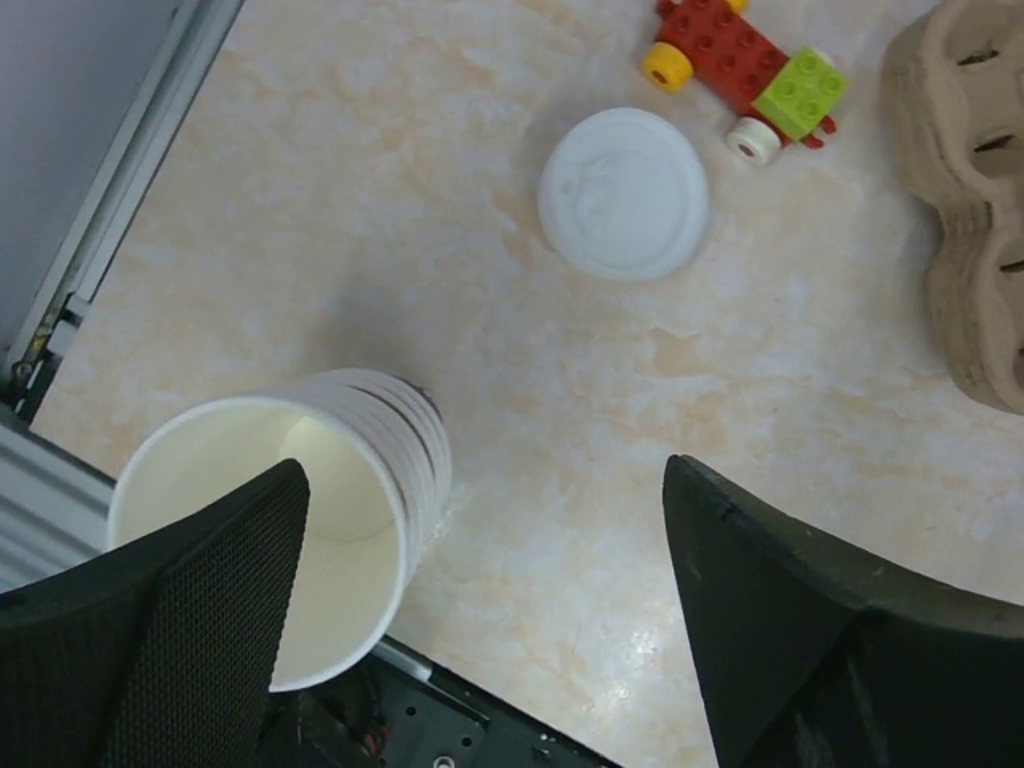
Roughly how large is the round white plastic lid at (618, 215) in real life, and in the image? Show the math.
True size ≈ 9.1 cm
Edges: (599, 275), (652, 115)
Size in pixels = √((652 - 599)² + (275 - 115)²) = 169 px
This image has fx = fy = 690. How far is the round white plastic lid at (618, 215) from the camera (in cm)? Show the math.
Depth = focal length × true size / size in pixels = 690 × 9.1 / 169 = 37.2 cm
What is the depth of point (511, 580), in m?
0.432
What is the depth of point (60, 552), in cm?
43.6
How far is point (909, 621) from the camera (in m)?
0.063
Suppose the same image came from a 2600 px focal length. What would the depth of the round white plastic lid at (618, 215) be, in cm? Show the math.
Depth = focal length × true size / size in pixels = 2600 × 9.1 / 169 = 140.0 cm
